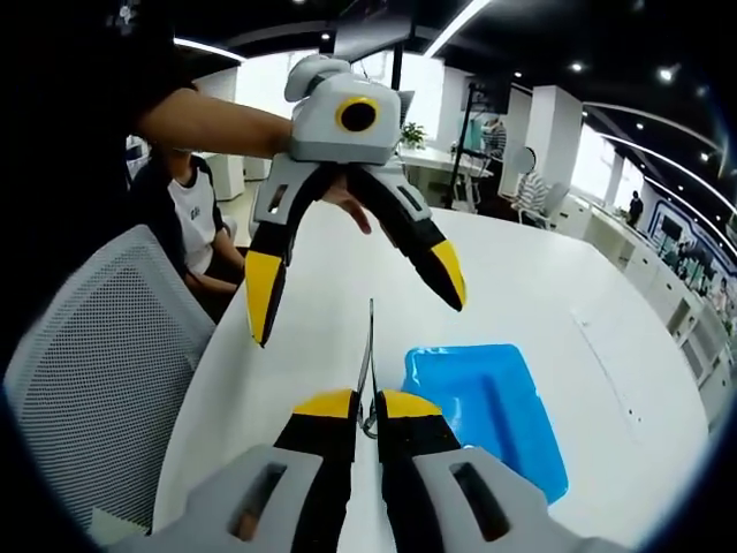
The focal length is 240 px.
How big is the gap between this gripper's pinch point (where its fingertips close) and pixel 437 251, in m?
0.100

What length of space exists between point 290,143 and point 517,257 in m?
0.536

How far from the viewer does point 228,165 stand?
2.509 metres

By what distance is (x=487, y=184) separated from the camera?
205.0 centimetres

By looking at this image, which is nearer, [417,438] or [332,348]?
[417,438]

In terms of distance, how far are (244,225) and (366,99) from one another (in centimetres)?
247.1

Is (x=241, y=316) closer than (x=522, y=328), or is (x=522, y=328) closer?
(x=241, y=316)

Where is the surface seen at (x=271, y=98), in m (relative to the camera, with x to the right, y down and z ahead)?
(-1.599, -2.958, 2.871)

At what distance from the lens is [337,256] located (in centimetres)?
41.8

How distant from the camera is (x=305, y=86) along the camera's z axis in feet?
0.398

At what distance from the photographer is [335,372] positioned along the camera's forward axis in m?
0.236

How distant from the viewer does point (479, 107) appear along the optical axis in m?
1.354

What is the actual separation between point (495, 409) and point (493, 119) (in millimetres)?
2002

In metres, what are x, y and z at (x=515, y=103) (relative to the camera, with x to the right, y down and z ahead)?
(2.564, -3.158, 2.856)

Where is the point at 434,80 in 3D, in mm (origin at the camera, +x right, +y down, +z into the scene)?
(1060, -3316, 2884)

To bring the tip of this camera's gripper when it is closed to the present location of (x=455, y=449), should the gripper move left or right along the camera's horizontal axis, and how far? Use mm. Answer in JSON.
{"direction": "right", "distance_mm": 22}

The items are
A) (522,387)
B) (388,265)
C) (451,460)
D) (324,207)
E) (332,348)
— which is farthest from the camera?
(324,207)

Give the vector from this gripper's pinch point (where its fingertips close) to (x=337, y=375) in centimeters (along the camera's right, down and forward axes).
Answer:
(-3.7, 3.3, 10.8)

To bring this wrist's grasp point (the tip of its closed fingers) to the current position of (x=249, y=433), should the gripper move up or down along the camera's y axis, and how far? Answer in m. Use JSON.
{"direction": "down", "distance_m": 0.074}

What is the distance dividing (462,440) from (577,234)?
3239 millimetres

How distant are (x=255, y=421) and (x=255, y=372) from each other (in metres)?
0.055

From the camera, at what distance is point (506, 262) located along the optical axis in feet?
1.549

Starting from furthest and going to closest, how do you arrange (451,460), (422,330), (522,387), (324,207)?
(324,207) > (422,330) > (522,387) > (451,460)

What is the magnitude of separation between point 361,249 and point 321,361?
9.79 inches

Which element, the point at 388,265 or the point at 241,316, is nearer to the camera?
the point at 241,316

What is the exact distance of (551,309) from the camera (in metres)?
0.351

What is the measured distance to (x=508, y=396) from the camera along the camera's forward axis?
199 millimetres
